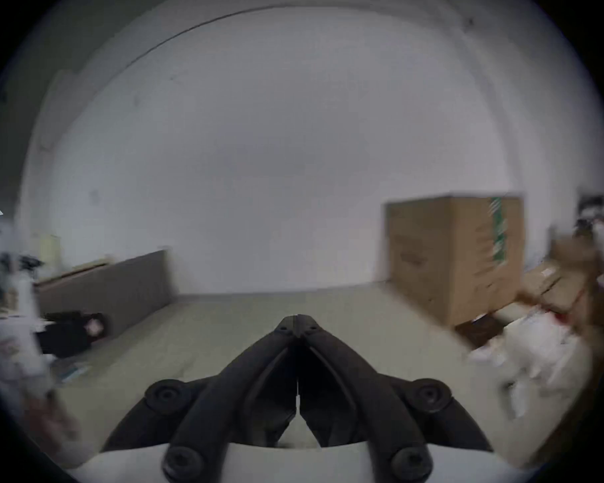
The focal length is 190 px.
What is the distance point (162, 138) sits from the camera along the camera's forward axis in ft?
3.485

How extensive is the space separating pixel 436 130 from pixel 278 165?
1.116 m

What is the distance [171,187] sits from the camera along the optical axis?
111.7 centimetres

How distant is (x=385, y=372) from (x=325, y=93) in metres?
1.442

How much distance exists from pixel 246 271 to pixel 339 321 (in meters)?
0.688

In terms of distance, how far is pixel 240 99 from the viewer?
100.6 cm

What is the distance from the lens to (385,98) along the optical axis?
945mm

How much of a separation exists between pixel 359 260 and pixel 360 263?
0.019 m

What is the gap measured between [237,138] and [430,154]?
4.145 feet

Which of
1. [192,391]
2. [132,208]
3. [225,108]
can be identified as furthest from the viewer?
[132,208]

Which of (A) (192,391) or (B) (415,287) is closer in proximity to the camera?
(A) (192,391)

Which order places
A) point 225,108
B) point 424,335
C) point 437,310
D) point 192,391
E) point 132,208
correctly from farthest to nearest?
1. point 132,208
2. point 225,108
3. point 437,310
4. point 424,335
5. point 192,391

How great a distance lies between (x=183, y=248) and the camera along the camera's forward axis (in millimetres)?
1179

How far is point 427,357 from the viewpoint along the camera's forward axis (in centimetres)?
42.2

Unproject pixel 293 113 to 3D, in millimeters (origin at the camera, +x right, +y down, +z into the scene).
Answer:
(-47, -801, 1009)

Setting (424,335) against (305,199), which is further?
(305,199)

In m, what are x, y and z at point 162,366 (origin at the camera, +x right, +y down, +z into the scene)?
(-0.499, 0.460, 0.458)

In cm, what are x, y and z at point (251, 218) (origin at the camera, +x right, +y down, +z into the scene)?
(-31.1, -14.3, 111.7)

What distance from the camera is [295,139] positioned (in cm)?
103.4

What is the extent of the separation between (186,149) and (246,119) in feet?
1.575

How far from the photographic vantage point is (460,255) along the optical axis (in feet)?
1.567

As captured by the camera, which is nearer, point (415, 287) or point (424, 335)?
point (424, 335)

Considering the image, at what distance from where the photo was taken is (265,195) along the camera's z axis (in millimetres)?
1092
